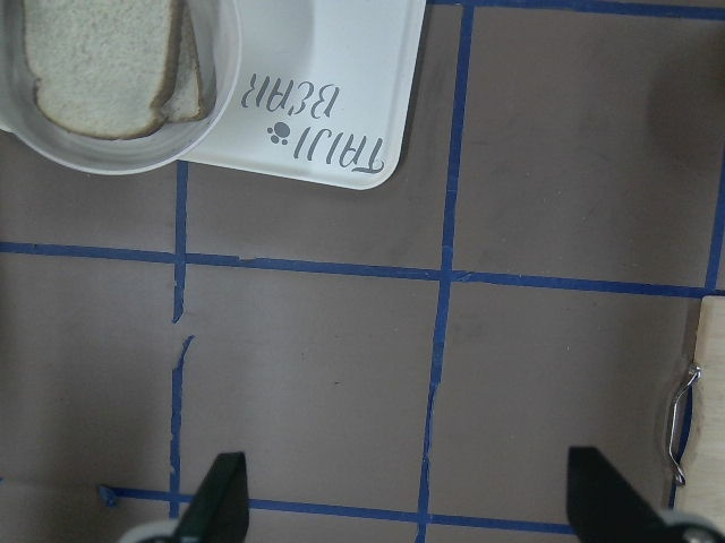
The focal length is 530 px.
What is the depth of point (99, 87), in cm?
40.7
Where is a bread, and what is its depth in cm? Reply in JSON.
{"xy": [102, 55], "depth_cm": 40.2}
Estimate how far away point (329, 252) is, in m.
0.48
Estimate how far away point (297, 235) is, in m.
0.48
